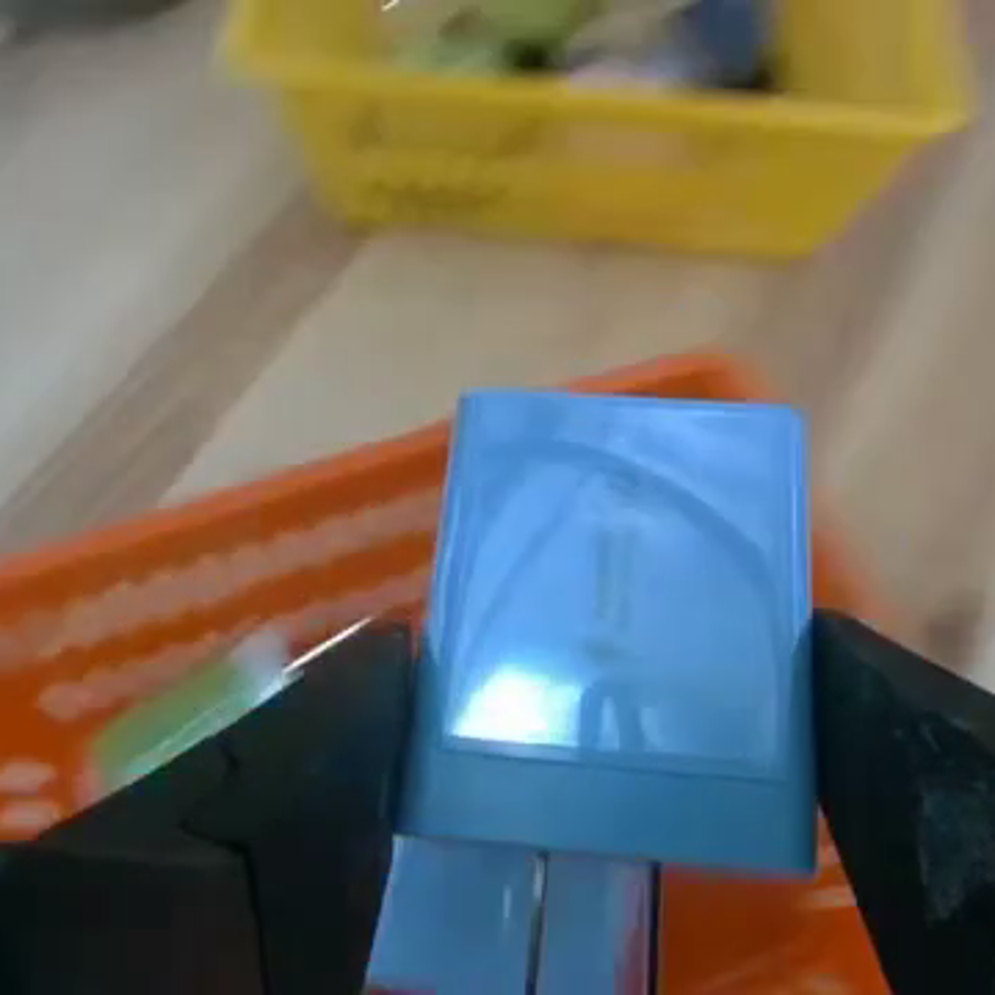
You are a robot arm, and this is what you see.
1. if the fingers only open to 2.4 centimeters, is the light-blue block at column 614, row 614 narrow enough for them?
No
2. In the photo, is the light-blue block at column 614, row 614 right or left of the orange basket at column 1, row 664?
right
